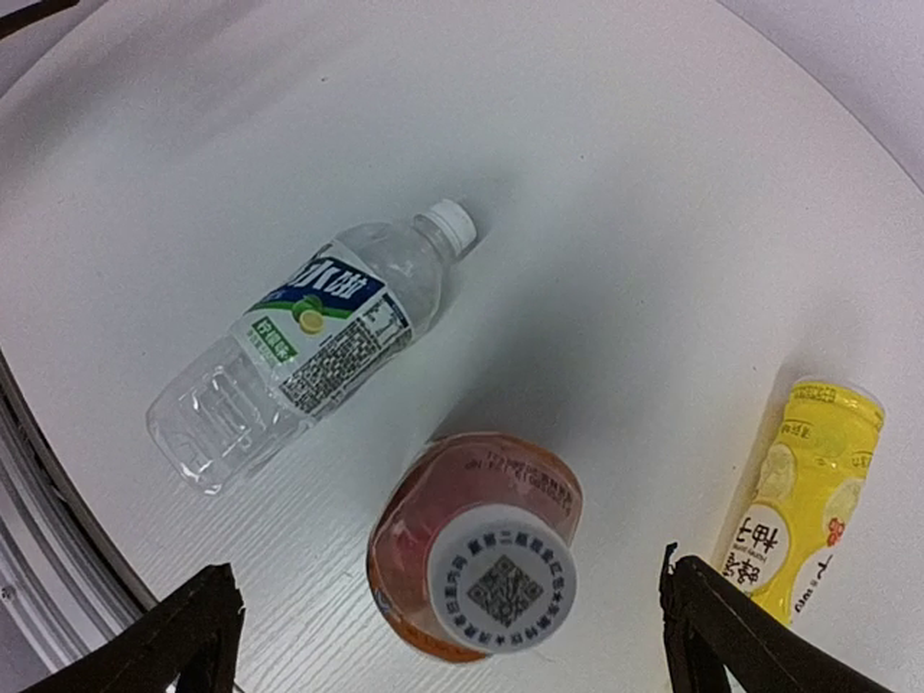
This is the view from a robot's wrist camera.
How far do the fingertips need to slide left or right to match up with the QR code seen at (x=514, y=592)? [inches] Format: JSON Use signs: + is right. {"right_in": 0.6}
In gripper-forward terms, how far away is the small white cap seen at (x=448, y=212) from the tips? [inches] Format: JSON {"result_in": 8.0}
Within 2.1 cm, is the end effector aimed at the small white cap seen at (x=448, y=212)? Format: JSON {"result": false}
